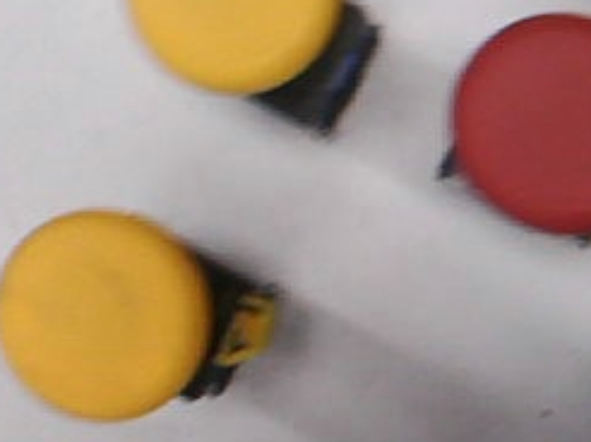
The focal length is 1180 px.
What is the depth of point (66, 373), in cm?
20.5
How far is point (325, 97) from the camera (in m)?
0.246
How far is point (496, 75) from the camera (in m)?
0.199
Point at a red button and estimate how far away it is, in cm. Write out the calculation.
Location: (560, 104)
Endpoints: (564, 15), (564, 234)
Size in the image = 234 - 15 = 219 px
Physical size ≈ 3.7 cm
Distance from the camera = focal length * physical size / size in the image = 1180 * 3.7 / 219 = 19.9 cm
